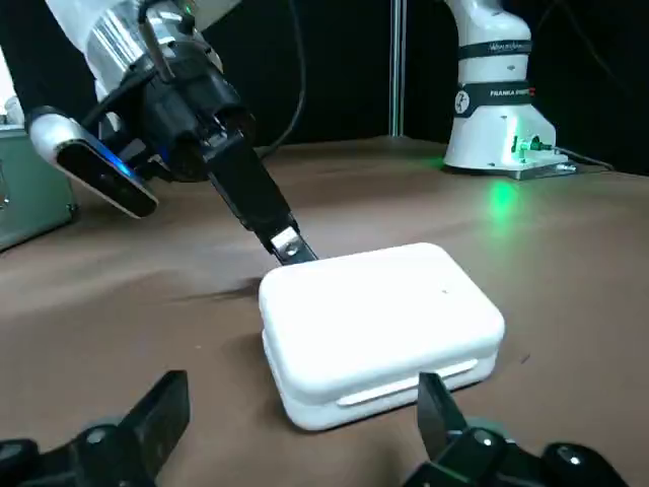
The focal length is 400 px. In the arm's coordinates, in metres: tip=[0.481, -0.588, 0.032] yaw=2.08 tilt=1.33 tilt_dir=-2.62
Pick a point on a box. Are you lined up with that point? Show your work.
Box: pixel (381, 326)
Where the gripper would land if it went straight down: (306, 387)
Gap right in the picture ≈ 0.032 m
Gap up in the picture ≈ 0.025 m
Picture right, in the arm's axes = (cos(yaw), sin(yaw)) = (cos(2.08), sin(2.08)) = (-0.487, 0.873)
Picture up, in the arm's axes = (-sin(yaw), cos(yaw)) = (-0.873, -0.487)
Move = gap right * picture right + gap up * picture up = 0.032 * (-0.487, 0.873) + 0.025 * (-0.873, -0.487) = (-0.037, 0.016) m
Goal = tip + move = (0.481, -0.588) + (-0.037, 0.016) = (0.444, -0.572) m
Length of the move = sqrt((-0.037)^2 + 0.016^2) = 0.040 m
Lined up (within 0.02 m)? 0.040 >= 0.02, so no
